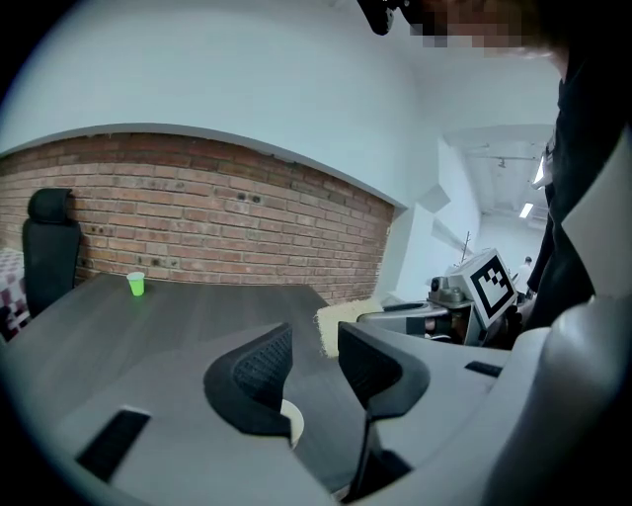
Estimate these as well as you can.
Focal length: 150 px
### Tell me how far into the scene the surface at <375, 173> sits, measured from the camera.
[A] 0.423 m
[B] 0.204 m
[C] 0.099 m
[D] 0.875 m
[D]

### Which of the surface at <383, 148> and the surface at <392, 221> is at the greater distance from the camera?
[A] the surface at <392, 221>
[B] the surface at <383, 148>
[A]

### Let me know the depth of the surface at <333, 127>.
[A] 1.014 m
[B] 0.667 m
[B]

